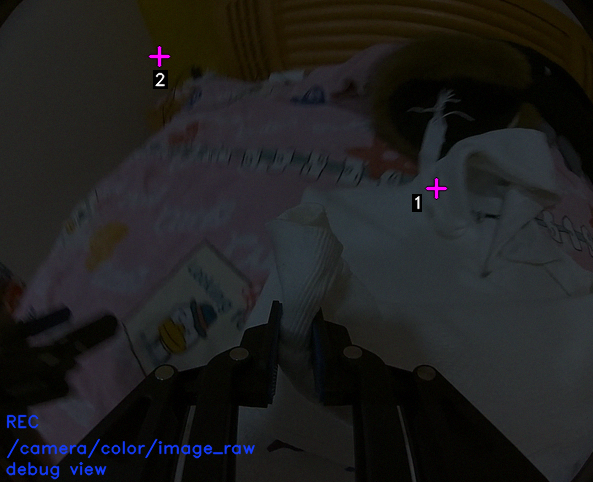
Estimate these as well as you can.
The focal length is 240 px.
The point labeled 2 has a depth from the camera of 102.0 centimetres.
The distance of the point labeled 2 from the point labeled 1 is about 169.5 centimetres.
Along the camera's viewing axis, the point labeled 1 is 26.5 centimetres out.
